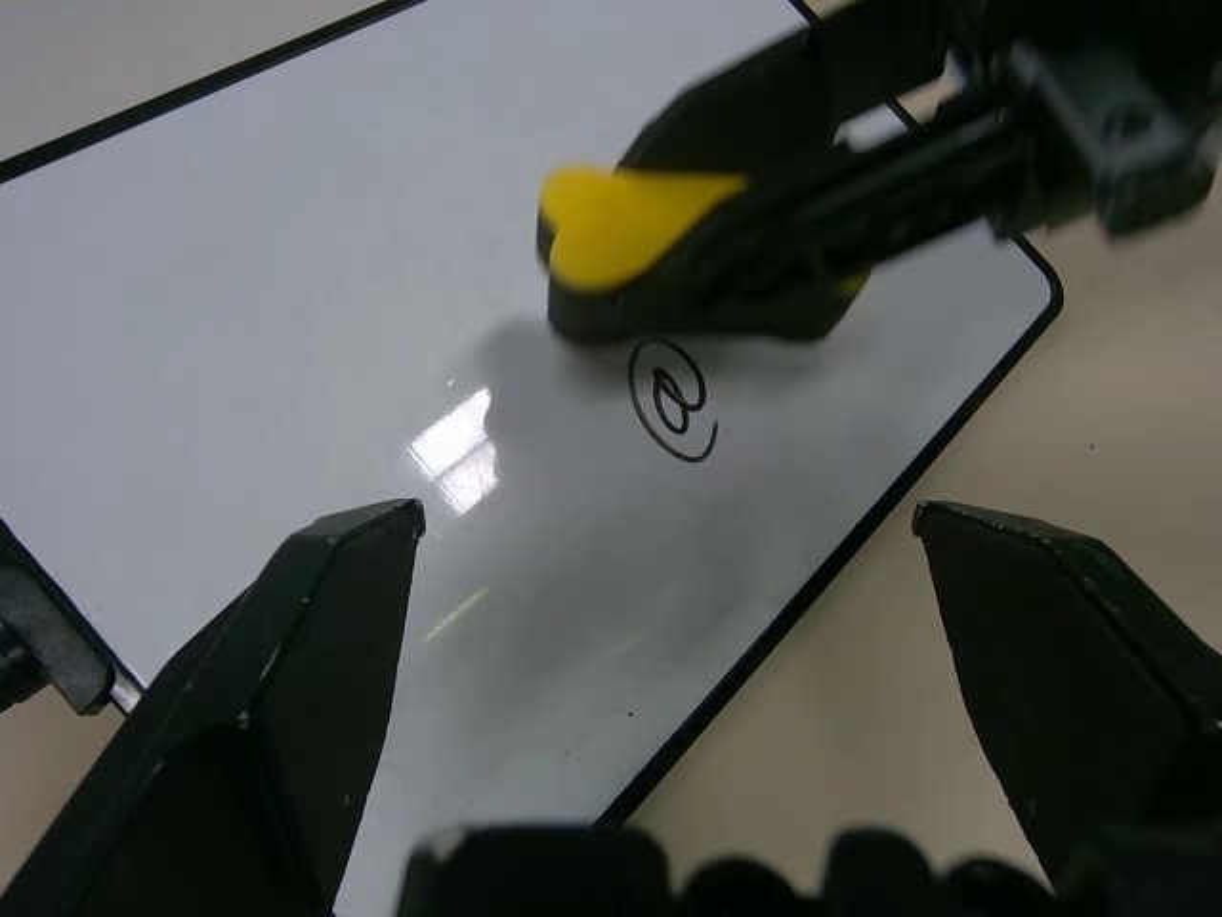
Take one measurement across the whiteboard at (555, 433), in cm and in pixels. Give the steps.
Actual size: about 19.3 cm
Opposite edges: (251, 77), (746, 656)
Apparent size = sqrt((746 - 251)^2 + (656 - 77)^2) = 762 px
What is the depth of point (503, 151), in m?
0.206
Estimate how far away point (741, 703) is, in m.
0.173
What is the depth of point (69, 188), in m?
0.169
